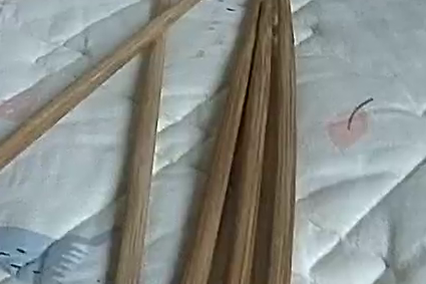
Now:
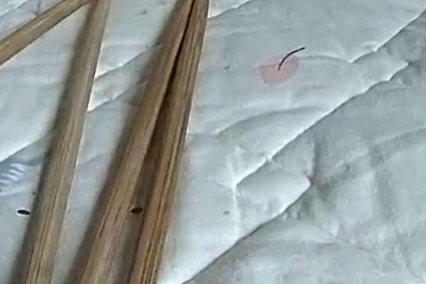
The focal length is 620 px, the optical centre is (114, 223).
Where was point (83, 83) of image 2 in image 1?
[147, 145]
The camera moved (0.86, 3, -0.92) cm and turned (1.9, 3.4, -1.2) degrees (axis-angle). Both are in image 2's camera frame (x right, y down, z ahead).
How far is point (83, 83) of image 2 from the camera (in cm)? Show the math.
In image 1: (147, 145)
Lens distortion: small
Corrected for the turn = (147, 145) rotated by (-1.9, -3.4, 1.2) degrees = (112, 166)
Disparity in y = 166 - 83 = 83 px
Pixels from centre = 166 - 223 = -57 px
Depth = (focal length * move down - pixels from centre * move ahead) / disparity = (620 * 3 - (-57) * (-0.92)) / 83 = (1860 - 52.44) / 83 = 1807.56 / 83 = 21.8 cm
